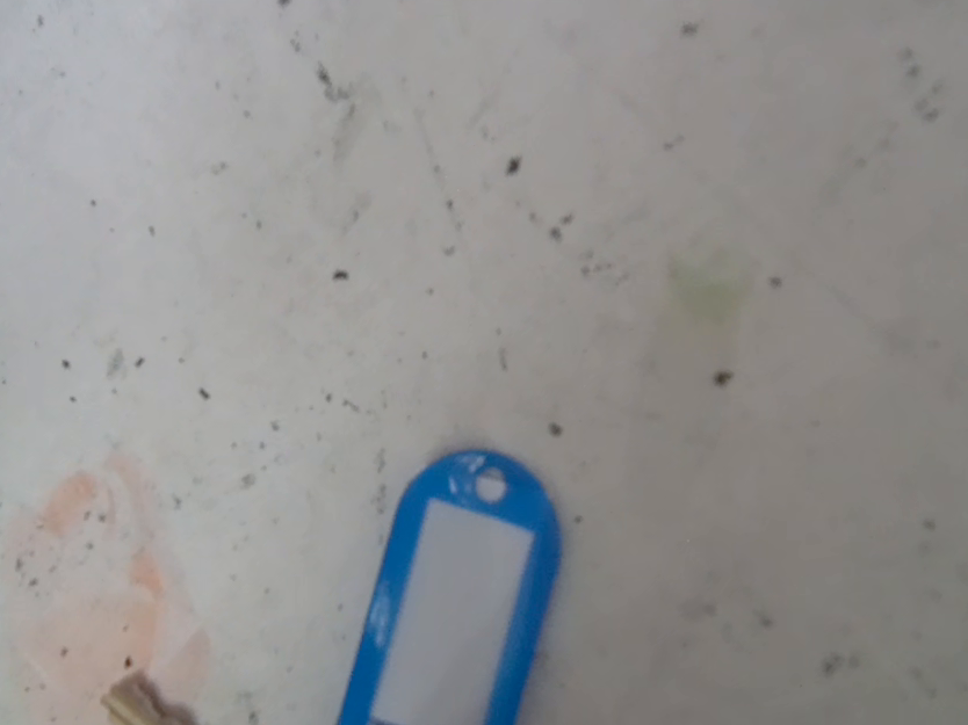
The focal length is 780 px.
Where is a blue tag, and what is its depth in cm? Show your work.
Location: (469, 567)
Opposite edges: (364, 626), (528, 672)
Size in pixels = √((528 - 364)² + (672 - 626)²) = 170 px
Real size ≈ 2.2 cm
Distance = focal length · real size / size in pixels = 780 · 2.2 / 170 = 10.1 cm
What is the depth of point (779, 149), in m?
0.090
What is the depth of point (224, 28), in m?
0.120
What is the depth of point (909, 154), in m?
0.085
